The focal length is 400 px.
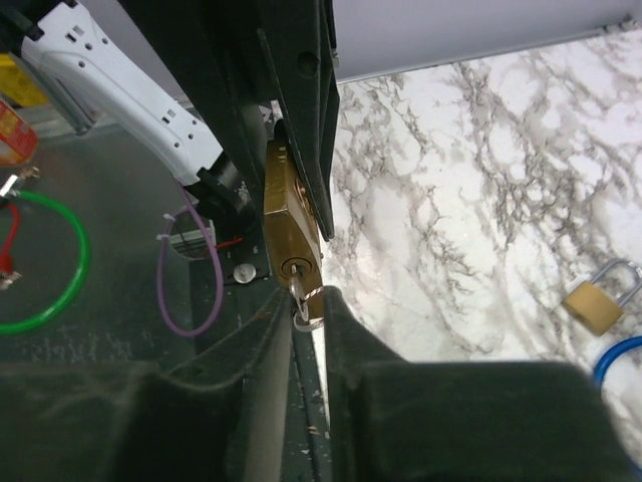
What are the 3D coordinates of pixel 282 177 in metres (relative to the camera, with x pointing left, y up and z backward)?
(0.016, 0.025, -0.150)

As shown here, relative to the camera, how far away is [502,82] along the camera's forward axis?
67.9 centimetres

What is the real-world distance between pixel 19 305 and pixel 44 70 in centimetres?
34.9

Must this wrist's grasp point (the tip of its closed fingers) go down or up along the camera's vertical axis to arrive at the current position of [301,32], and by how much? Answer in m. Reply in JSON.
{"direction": "up", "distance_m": 0.091}

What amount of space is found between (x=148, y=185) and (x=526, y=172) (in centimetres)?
58.9

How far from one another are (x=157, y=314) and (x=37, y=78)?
41.3cm

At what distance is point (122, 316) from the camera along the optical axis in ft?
1.751

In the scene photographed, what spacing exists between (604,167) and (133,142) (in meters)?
0.757

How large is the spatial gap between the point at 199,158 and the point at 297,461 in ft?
1.182

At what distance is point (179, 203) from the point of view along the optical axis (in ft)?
1.995

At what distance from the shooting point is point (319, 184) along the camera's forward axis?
0.561ft

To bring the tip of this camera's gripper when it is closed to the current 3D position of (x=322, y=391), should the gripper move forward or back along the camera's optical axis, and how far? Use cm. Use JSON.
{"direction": "forward", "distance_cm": 33.0}

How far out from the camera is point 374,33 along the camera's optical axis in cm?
67.7

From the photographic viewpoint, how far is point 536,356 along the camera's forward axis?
1.569ft

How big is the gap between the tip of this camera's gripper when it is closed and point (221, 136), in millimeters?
72

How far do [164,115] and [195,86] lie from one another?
30.4 centimetres

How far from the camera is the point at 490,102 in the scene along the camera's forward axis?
25.98 inches

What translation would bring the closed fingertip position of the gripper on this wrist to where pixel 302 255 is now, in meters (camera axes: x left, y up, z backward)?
(0.002, 0.015, -0.003)

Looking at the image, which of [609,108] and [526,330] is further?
[609,108]

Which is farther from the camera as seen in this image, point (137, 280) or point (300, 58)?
point (137, 280)

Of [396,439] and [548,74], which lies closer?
[396,439]

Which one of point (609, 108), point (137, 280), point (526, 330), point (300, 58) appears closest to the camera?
point (300, 58)

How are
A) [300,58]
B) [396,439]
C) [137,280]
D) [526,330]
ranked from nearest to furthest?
[396,439]
[300,58]
[526,330]
[137,280]

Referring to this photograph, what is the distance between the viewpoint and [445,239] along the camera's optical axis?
1.822ft

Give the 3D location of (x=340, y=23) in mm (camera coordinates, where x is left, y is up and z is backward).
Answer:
(-28, 365, -650)

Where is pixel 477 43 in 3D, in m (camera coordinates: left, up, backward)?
(-0.292, 0.377, -0.739)

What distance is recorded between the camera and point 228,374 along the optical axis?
0.070 meters
